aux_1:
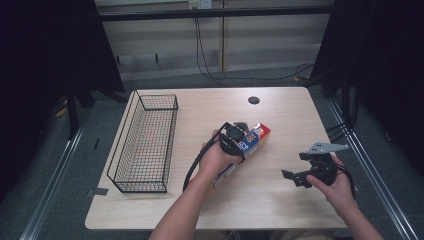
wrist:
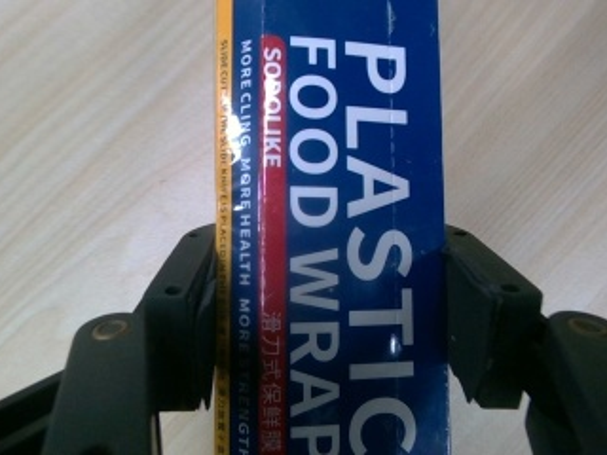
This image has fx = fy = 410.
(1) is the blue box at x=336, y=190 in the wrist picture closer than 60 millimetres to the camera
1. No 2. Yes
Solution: 1
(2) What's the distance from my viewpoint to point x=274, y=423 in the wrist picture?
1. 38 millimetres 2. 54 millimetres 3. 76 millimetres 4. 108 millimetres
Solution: 3
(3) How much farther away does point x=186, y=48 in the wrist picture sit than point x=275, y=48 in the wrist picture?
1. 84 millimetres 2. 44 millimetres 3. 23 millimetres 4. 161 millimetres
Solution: 1
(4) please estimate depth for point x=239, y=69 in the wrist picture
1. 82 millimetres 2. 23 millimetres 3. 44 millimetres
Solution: 1
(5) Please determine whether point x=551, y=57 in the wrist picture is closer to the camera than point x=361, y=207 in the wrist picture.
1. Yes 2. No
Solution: 2
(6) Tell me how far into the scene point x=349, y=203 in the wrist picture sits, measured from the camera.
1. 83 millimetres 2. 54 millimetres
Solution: 1
